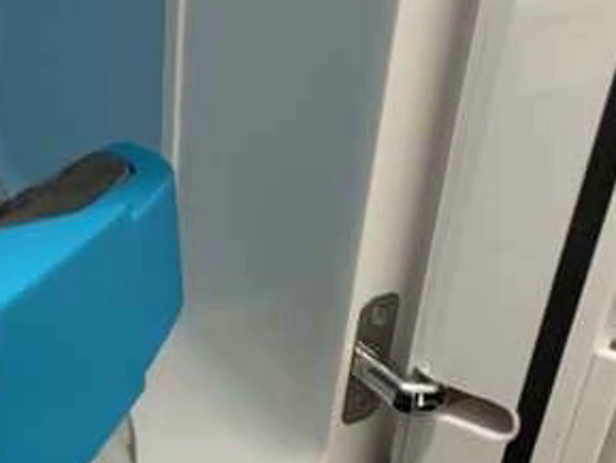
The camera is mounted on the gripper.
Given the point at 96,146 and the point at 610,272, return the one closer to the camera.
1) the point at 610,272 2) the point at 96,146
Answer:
1) the point at 610,272
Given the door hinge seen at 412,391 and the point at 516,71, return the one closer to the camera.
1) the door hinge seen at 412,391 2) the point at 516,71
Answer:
2) the point at 516,71
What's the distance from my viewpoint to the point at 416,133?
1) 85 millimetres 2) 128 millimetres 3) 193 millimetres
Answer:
3) 193 millimetres
